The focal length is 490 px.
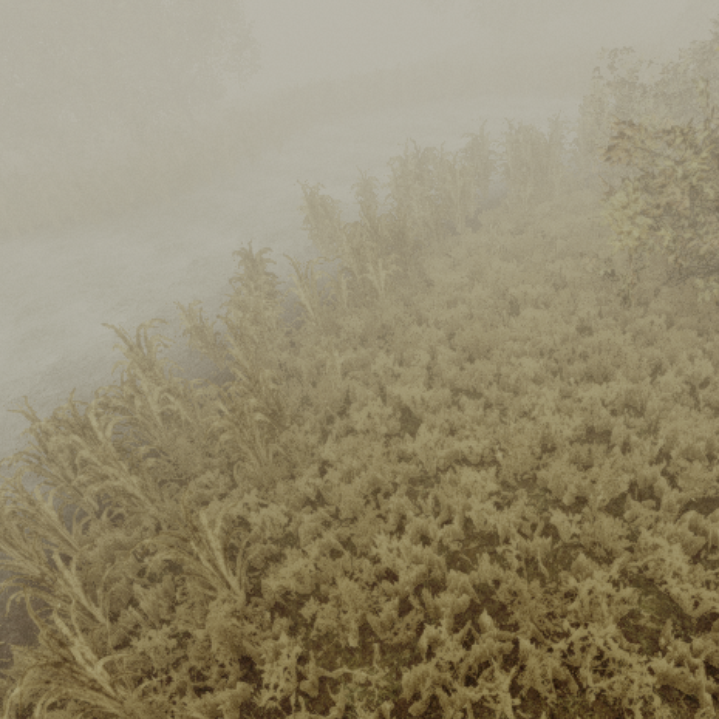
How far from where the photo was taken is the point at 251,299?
31.8 ft

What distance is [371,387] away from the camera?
8.16 meters

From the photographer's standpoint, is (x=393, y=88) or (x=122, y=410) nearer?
(x=122, y=410)

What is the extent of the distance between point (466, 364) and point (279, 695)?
5073mm

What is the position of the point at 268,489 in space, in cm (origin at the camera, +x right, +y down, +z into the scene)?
(-124, 183, 700)

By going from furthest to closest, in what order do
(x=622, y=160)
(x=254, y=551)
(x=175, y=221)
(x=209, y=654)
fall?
(x=175, y=221), (x=622, y=160), (x=254, y=551), (x=209, y=654)

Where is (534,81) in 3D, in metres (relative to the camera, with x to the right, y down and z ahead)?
(9.26, -14.54, 25.83)

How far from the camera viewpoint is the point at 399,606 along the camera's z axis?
211 inches

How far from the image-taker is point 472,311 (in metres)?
9.37

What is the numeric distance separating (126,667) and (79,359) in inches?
337

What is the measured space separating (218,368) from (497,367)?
217 inches

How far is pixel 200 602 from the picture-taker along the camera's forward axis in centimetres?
556

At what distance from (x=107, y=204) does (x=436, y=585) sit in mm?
22792

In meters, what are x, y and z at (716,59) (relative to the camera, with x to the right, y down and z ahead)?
(8.49, -7.11, 11.25)

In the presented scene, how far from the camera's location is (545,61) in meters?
25.2

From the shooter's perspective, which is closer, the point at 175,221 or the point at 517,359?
the point at 517,359

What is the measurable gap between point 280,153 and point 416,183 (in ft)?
46.3

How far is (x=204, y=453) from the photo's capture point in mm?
7700

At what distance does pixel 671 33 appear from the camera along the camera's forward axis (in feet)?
92.5

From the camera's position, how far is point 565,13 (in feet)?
114

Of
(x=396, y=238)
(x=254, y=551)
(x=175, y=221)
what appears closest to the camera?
(x=254, y=551)

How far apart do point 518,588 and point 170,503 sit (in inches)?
182

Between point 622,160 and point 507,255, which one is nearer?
point 622,160
